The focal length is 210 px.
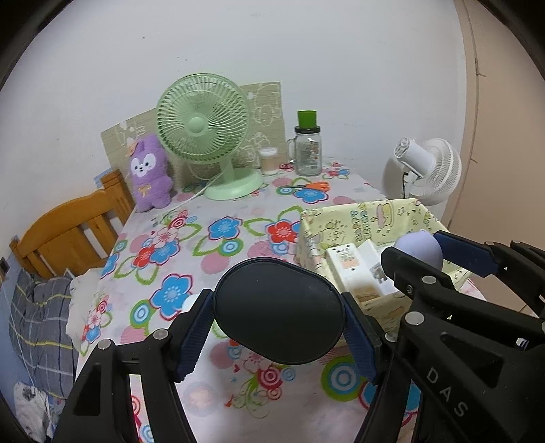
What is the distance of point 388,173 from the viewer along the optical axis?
0.803 meters

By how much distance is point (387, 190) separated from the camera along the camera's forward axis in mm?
860

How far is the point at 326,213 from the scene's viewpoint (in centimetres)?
27.2

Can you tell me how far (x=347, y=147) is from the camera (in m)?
0.693

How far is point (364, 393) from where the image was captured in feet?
0.558

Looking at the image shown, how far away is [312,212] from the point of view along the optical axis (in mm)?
270

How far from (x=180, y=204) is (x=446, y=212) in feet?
4.752

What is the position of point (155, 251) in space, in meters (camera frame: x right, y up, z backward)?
(-0.257, -0.029, -0.399)

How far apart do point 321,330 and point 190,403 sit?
210 millimetres

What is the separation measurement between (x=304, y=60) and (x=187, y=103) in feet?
1.345

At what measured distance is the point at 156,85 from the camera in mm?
416

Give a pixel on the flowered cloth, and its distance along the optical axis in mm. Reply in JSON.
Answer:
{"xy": [191, 238], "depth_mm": 417}

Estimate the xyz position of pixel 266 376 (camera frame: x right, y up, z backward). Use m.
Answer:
(-0.010, -0.160, -0.205)

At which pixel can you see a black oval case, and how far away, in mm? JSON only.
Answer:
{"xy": [278, 310], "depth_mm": 106}

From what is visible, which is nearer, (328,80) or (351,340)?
(351,340)

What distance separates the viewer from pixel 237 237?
401 mm

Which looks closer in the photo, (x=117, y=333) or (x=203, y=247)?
(x=117, y=333)

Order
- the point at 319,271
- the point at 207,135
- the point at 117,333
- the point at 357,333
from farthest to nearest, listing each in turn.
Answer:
the point at 207,135, the point at 117,333, the point at 319,271, the point at 357,333

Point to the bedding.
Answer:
[37, 320]

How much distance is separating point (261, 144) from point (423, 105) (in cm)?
75.9
